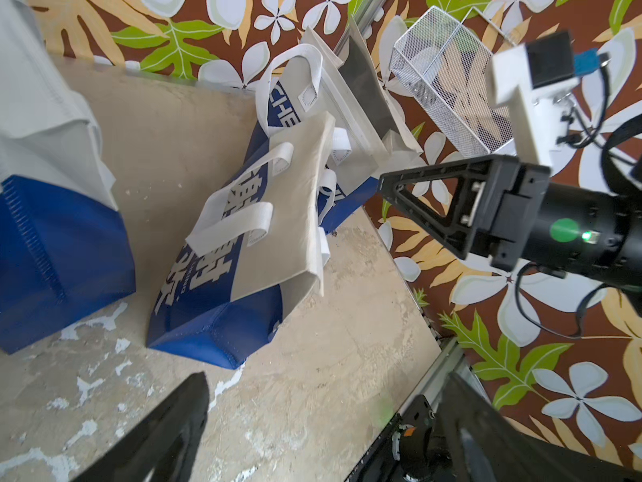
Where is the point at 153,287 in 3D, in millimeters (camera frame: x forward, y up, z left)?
(358, -56, 216)

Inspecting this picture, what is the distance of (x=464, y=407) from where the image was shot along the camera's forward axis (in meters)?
0.08

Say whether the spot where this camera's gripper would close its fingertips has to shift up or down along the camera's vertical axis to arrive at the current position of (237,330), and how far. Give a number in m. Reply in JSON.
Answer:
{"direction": "down", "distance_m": 0.044}

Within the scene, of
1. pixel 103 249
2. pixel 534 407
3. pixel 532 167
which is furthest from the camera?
pixel 534 407

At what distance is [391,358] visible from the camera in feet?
1.72

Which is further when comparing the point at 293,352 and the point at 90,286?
the point at 293,352

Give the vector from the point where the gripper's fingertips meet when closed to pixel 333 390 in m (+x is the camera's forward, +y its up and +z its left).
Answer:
(0.334, -0.172, -0.018)

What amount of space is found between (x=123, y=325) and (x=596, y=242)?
1.458 ft

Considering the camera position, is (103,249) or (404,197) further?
(103,249)

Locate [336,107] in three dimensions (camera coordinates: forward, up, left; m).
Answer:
(0.357, 0.166, -0.021)

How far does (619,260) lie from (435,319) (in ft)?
1.87

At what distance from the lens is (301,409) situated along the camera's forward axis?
390mm

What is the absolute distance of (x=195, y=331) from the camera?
12.10 inches

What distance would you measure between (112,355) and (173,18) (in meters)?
0.53

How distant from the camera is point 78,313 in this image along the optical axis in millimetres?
293

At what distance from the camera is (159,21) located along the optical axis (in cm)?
47.8

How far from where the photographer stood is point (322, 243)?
22.3cm

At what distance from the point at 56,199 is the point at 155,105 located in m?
0.38

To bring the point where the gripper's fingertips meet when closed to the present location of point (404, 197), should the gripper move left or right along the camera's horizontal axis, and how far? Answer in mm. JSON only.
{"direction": "right", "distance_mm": 60}

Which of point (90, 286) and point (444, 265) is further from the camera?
point (444, 265)

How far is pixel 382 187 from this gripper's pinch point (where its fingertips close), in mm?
150

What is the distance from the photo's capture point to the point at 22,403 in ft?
0.84

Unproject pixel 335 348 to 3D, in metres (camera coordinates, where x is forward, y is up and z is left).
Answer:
(0.467, -0.172, -0.026)

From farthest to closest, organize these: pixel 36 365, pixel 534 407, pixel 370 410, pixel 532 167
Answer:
1. pixel 534 407
2. pixel 370 410
3. pixel 36 365
4. pixel 532 167

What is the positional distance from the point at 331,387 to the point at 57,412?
0.32 m

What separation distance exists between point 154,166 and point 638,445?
919mm

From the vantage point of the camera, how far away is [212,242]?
0.26m
